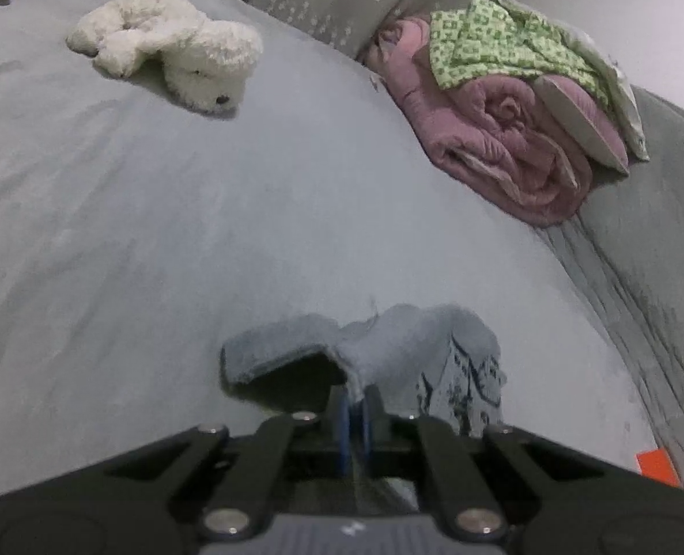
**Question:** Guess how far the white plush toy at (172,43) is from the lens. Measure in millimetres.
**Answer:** I'd say 421 millimetres.

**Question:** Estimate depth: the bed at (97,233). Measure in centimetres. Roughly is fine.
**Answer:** Depth: 27 centimetres.

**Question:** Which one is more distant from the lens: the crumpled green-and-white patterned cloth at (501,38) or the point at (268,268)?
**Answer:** The crumpled green-and-white patterned cloth at (501,38) is further.

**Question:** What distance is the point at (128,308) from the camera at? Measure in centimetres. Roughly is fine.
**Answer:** Around 25 centimetres.

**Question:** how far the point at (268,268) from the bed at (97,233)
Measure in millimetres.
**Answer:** approx 144 millimetres

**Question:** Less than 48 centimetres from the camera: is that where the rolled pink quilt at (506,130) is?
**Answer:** no

